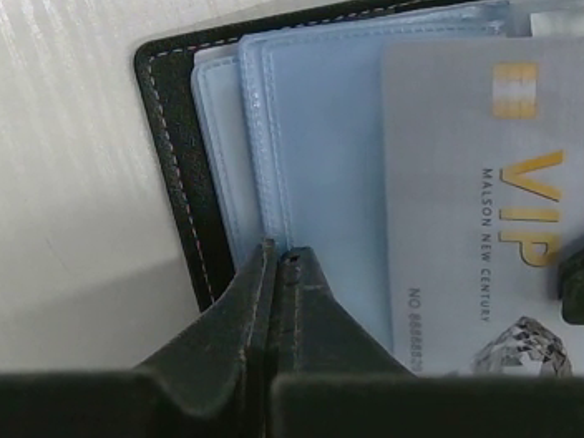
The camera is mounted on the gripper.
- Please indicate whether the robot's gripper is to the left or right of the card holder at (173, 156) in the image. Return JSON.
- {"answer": "right"}
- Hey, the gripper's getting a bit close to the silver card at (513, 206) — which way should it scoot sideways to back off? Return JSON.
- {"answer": "left"}
